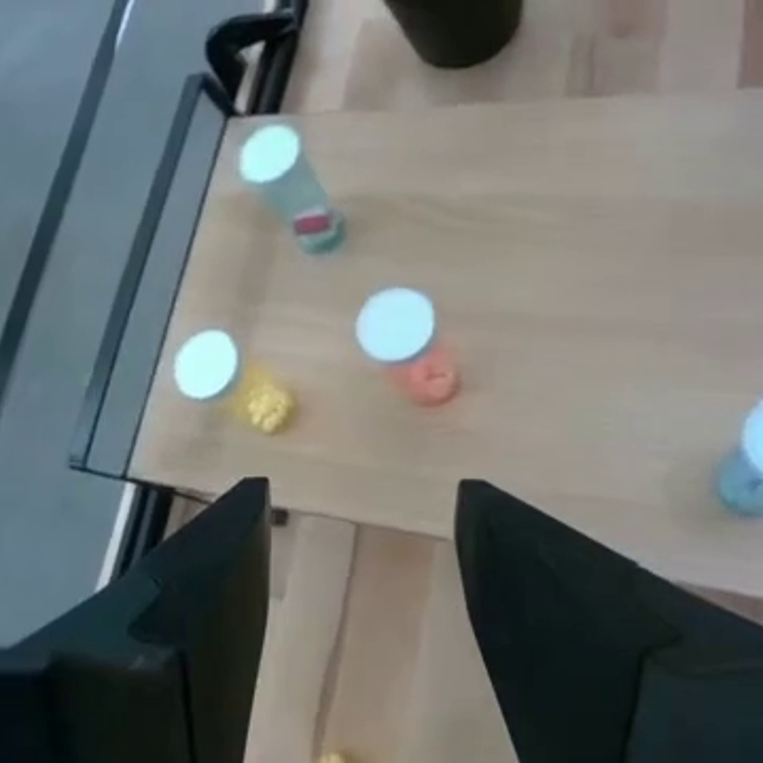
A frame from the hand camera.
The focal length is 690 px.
- Along the approach direction, how far must the gripper still advance to reach the small yellowish medicine bottle at [223, 380]?
1) 134 mm
2) 200 mm
3) 90 mm
- 1
- Is the fingertip distance to the pinkish-orange bottle at [397, 331] shorter than 56 mm?
1) Yes
2) No
- 2
- By how much, and which way, is the small yellowish medicine bottle at [223, 380] off to the side of the gripper?
1) 39 mm to the right
2) 39 mm to the left
- 2
